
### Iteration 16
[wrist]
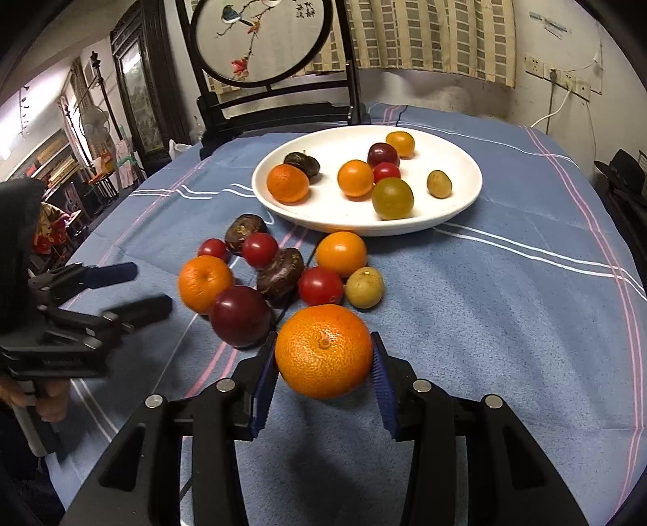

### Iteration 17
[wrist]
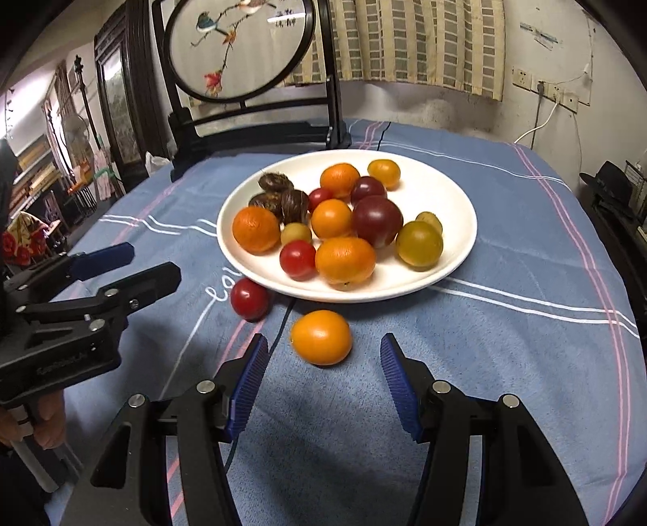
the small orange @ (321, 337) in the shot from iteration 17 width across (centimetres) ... 3.8
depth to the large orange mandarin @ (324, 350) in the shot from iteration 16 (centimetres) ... 9.4
